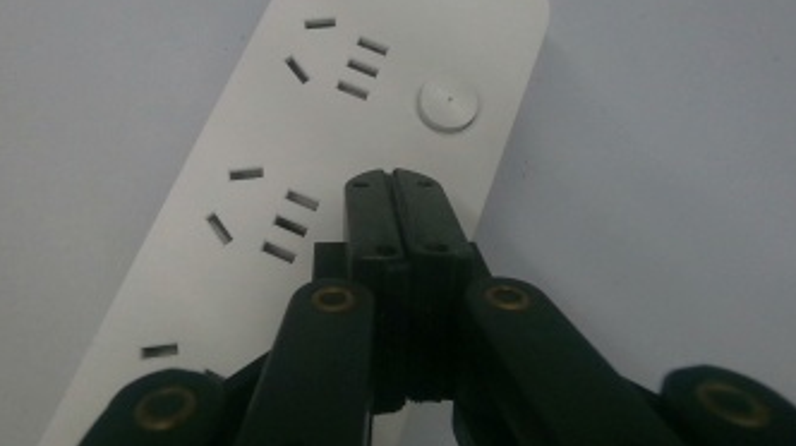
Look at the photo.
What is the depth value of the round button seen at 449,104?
12.3 cm

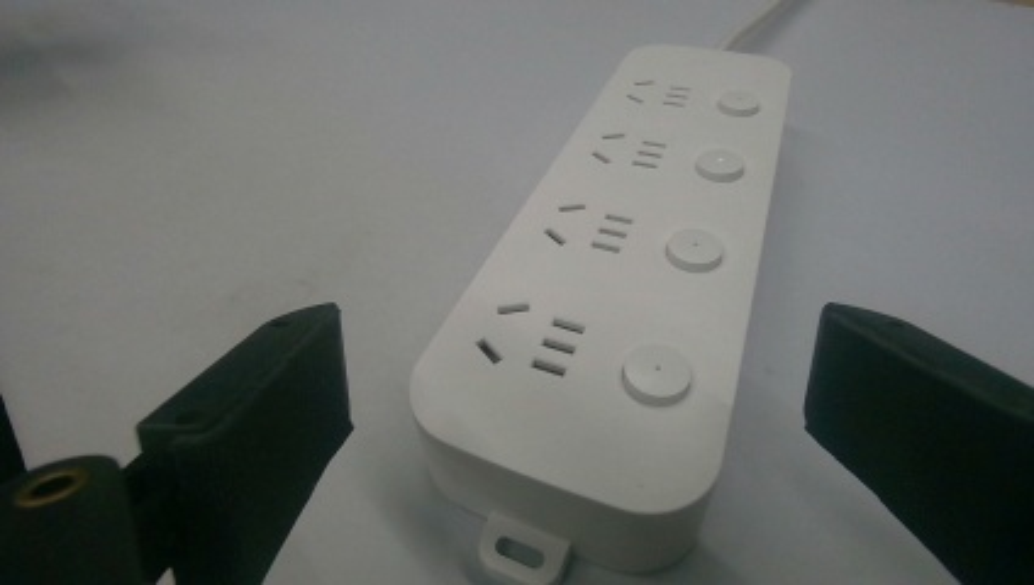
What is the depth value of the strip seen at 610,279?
13.3 cm

